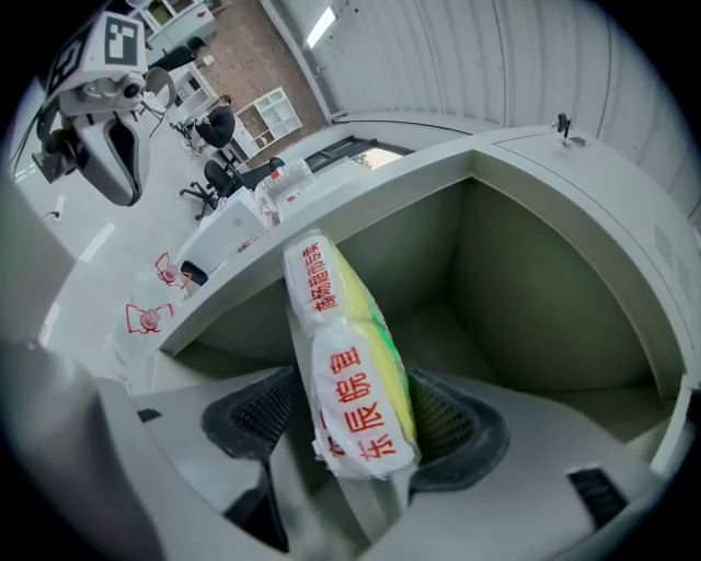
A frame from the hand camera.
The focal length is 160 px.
Input: Compute the depth of the point at 250,229 in camera coordinates. Measure in centimeters. Answer in a sentence.
Output: Measured from the camera, the point at 250,229 is 104.7 cm away.
Input: As seen in the photo, which lies farther from the camera: the point at 227,292 or the point at 412,241? Answer in a sentence.
Output: Comparing the point at 227,292 with the point at 412,241, the object at greater depth is the point at 412,241.
Input: camera to the point at 451,253 longer than camera to the packet at 352,352?
Output: yes
Input: Tell me which of the point at 417,256 and the point at 348,133 sits nearer to the lens. Answer in a sentence.
Output: Of the two, the point at 417,256 and the point at 348,133, the one nearest the camera is the point at 417,256.
Input: distance from camera to the point at 341,212 in centimeters? Answer in a sentence.
Output: The point at 341,212 appears at a camera distance of 11.2 cm.
